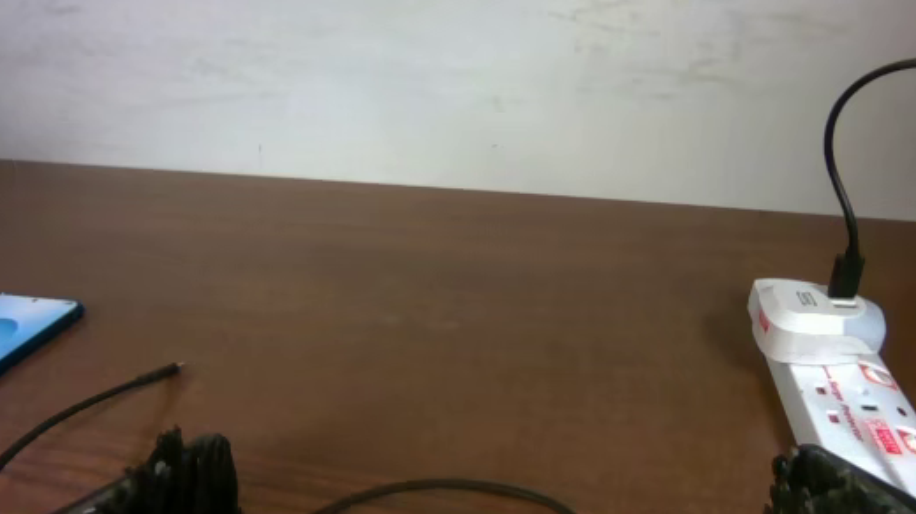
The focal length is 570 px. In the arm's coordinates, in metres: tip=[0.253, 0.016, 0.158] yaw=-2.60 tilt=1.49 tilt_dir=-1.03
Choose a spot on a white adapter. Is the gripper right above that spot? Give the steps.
White adapter: at (809, 310)
Where the gripper would land: below the image
Error right in the image ~ 0.177 m
Error up in the image ~ 0.219 m
Image right, in the arm's axes = (cos(yaw), sin(yaw)) = (cos(-2.60), sin(-2.60)) = (-0.857, -0.516)
Image up, in the arm's axes = (-sin(yaw), cos(yaw)) = (0.516, -0.857)
Move = error right * image right + error up * image up = 0.177 * (-0.857, -0.516) + 0.219 * (0.516, -0.857) = (-0.039, -0.279) m
Goal = tip + move = (0.253, 0.016) + (-0.039, -0.279) = (0.214, -0.263) m
Length of the move = sqrt((-0.039)**2 + (-0.279)**2) = 0.282 m
Lined up (within 0.02 m)? 0.282 >= 0.02, so no
